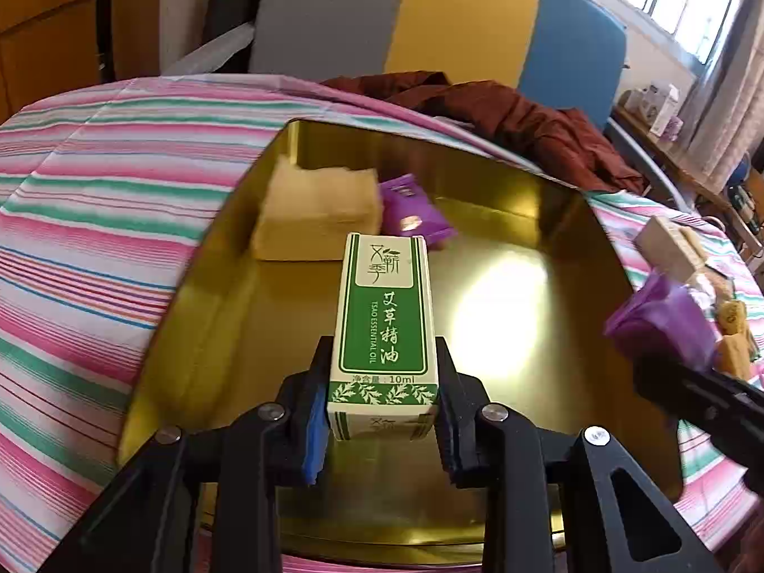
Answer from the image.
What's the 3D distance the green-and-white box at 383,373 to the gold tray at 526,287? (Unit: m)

About 0.20 m, straight-line.

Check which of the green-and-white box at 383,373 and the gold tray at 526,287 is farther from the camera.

The gold tray lies farther out.

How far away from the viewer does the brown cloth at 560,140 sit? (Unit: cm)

I'd estimate 39 cm.

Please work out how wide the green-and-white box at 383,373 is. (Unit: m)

I'd say 0.03 m.

